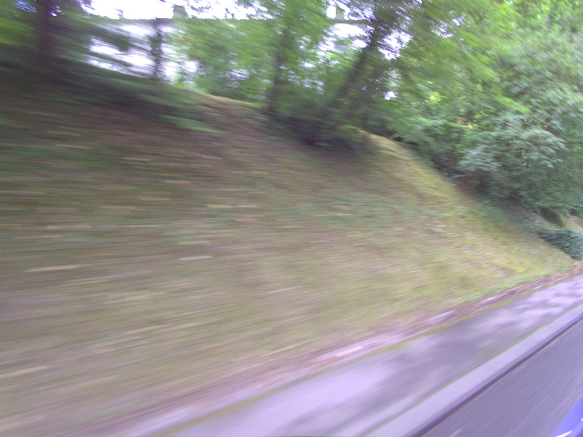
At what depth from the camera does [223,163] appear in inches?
254

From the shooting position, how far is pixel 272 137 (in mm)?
8398

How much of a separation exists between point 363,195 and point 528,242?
582 centimetres

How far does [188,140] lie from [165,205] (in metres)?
2.19

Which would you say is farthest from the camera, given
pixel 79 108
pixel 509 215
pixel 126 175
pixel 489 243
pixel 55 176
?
pixel 509 215

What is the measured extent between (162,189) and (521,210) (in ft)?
42.3

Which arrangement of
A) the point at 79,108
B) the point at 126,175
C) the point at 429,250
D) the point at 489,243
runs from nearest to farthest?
the point at 126,175, the point at 79,108, the point at 429,250, the point at 489,243

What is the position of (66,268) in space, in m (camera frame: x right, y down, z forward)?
(-2.11, 0.45, 3.50)

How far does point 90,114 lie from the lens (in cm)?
594

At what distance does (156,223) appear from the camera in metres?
4.47

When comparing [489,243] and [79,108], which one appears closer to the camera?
[79,108]

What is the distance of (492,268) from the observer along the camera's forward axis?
714cm

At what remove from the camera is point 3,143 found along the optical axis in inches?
181

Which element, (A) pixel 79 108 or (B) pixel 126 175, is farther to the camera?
(A) pixel 79 108

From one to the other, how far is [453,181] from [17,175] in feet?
40.0

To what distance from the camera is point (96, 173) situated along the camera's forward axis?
4.80 m

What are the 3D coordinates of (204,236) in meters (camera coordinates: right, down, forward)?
(-1.09, 0.21, 4.61)

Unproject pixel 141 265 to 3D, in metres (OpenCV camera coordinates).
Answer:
(-1.57, 0.47, 3.86)

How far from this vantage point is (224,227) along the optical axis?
491 centimetres

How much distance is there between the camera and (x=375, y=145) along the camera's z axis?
11.5m

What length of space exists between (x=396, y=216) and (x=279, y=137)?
10.9 feet

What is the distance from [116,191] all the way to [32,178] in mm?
866

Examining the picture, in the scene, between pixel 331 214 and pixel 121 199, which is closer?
pixel 121 199
